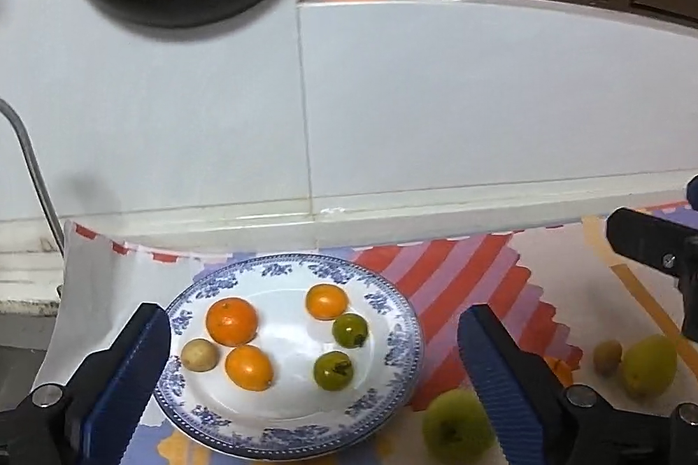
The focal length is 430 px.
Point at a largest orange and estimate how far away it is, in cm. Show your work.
Location: (231, 322)
Opposite edges: (205, 322), (259, 322)
Size in pixels = 259 - 205 = 54 px
True size ≈ 4.3 cm
Depth = focal length · true size / size in pixels = 430 · 4.3 / 54 = 34.2 cm
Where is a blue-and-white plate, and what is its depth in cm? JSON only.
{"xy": [389, 391], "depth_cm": 27.5}
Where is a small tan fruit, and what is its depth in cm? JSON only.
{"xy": [199, 354], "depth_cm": 30.1}
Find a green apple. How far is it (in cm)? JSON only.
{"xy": [454, 426], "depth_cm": 21.7}
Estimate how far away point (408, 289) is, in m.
0.38
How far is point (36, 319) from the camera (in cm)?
37.9
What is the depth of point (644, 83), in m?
0.37
